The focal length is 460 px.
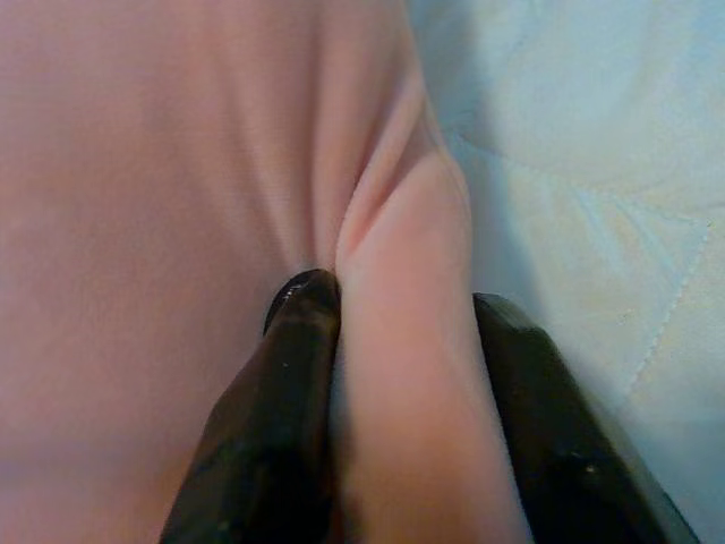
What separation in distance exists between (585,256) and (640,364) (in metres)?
0.031

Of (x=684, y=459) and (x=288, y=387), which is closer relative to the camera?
(x=288, y=387)

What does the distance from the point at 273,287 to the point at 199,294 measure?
14 mm

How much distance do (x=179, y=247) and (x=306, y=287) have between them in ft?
0.084

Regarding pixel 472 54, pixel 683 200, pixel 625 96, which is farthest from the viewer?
pixel 472 54

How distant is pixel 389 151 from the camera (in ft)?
0.329

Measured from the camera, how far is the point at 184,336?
8.6 centimetres

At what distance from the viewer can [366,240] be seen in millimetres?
91

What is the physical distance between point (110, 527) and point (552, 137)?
0.490ft

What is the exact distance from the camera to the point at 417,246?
0.087 meters

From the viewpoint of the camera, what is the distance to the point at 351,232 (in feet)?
0.307

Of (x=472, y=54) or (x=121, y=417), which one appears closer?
(x=121, y=417)

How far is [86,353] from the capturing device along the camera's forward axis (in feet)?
0.258

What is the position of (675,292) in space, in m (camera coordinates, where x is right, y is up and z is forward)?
(0.077, -0.006, 0.112)

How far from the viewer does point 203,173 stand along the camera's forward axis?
9.1cm

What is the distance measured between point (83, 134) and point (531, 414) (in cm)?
8.9

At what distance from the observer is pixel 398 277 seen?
0.082 metres

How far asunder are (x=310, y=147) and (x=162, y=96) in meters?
0.030

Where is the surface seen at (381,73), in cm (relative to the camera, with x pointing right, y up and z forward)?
(0.5, 4.3, 10.3)

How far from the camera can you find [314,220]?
0.319 feet

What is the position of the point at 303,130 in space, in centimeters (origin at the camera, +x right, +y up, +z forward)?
(-1.2, 2.8, 9.5)

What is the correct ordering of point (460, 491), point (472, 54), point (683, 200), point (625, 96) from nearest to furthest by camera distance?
point (460, 491)
point (683, 200)
point (625, 96)
point (472, 54)
